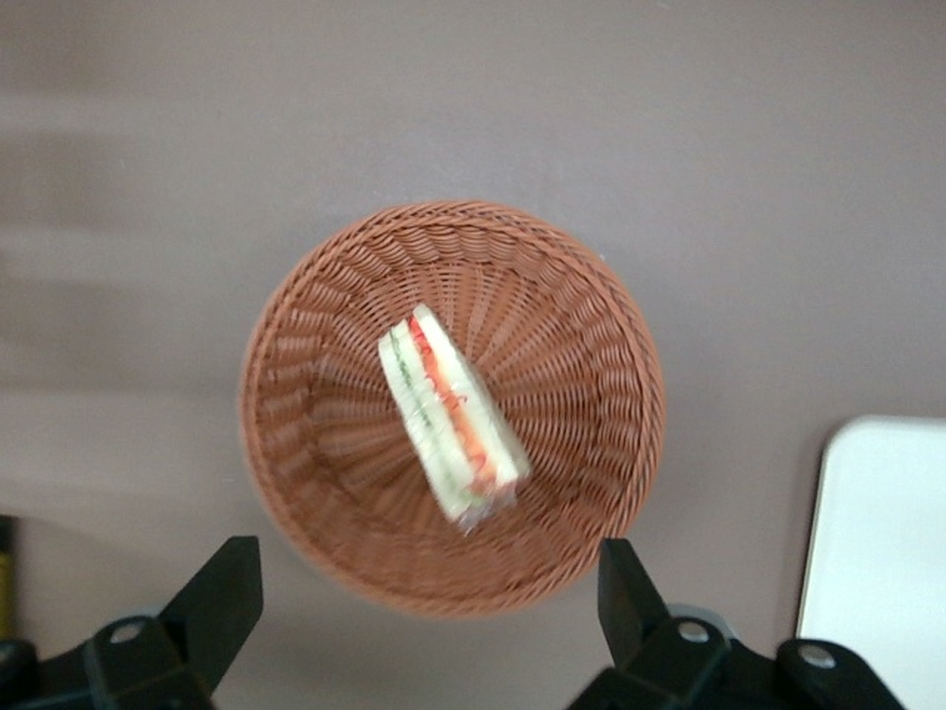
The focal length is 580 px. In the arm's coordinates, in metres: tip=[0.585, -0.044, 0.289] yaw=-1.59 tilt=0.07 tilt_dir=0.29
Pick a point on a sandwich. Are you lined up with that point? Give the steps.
Sandwich: at (448, 423)
Going straight down, the gripper lands at: (461, 419)
Error right in the picture ~ -0.008 m
Error up in the picture ~ -0.003 m
Picture right, in the arm's axes = (cos(yaw), sin(yaw)) = (cos(-1.59), sin(-1.59)) = (-0.019, -1.000)
Picture up, in the arm's axes = (-sin(yaw), cos(yaw)) = (1.000, -0.019)
Move = error right * picture right + error up * picture up = -0.008 * (-0.019, -1.000) + (-0.003) * (1.000, -0.019) = (-0.003, 0.008) m
Goal = tip + move = (0.585, -0.044) + (-0.003, 0.008) = (0.582, -0.036) m
Length of the move = sqrt((-0.003)**2 + 0.008**2) = 0.009 m
Lined up (within 0.02 m)? 0.009 < 0.02, so yes
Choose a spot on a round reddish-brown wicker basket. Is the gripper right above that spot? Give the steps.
Round reddish-brown wicker basket: at (590, 339)
Going straight down, the gripper lands at: (461, 419)
Error right in the picture ~ 0.091 m
Error up in the picture ~ 0.042 m
Picture right, in the arm's axes = (cos(yaw), sin(yaw)) = (cos(-1.59), sin(-1.59)) = (-0.019, -1.000)
Picture up, in the arm's axes = (-sin(yaw), cos(yaw)) = (1.000, -0.019)
Move = error right * picture right + error up * picture up = 0.091 * (-0.019, -1.000) + 0.042 * (1.000, -0.019) = (0.040, -0.092) m
Goal = tip + move = (0.585, -0.044) + (0.040, -0.092) = (0.625, -0.136) m
Length of the move = sqrt(0.040**2 + (-0.092)**2) = 0.100 m
Lined up (within 0.02 m)? 0.100 >= 0.02, so no
